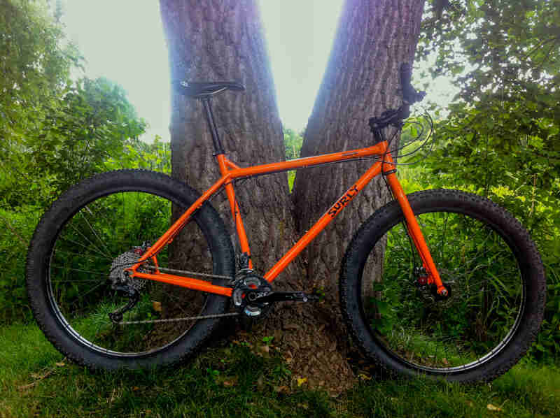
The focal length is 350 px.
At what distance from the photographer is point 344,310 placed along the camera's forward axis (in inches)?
74.7

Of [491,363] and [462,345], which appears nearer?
[491,363]

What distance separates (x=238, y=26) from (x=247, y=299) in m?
1.54

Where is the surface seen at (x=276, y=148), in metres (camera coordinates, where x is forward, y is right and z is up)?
(2.14, -0.02, 0.37)

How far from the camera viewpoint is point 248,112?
2.08m

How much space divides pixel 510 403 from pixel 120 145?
3.07 metres

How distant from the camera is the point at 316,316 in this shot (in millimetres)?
2104

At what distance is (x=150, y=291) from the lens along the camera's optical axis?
7.09 feet

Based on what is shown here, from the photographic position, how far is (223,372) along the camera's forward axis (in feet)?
5.95

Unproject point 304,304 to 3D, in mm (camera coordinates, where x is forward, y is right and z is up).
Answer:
(2102, 144, -569)

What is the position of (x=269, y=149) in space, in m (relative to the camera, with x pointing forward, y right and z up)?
(2.12, -0.06, 0.36)

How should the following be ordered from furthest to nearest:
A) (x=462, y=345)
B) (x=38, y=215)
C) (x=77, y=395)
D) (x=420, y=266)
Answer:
(x=38, y=215) > (x=462, y=345) > (x=420, y=266) > (x=77, y=395)

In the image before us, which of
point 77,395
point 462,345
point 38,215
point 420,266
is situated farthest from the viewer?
point 38,215

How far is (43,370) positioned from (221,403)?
1.08m

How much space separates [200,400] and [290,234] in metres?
1.00

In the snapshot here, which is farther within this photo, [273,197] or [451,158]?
[451,158]

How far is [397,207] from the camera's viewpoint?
190 centimetres

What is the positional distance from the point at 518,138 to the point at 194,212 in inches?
96.5

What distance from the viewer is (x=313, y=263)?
220 cm

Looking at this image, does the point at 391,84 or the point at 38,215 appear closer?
the point at 391,84

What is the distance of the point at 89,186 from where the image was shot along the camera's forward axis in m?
1.85

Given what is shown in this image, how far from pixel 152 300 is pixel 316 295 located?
3.44 feet

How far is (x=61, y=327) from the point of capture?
184 centimetres
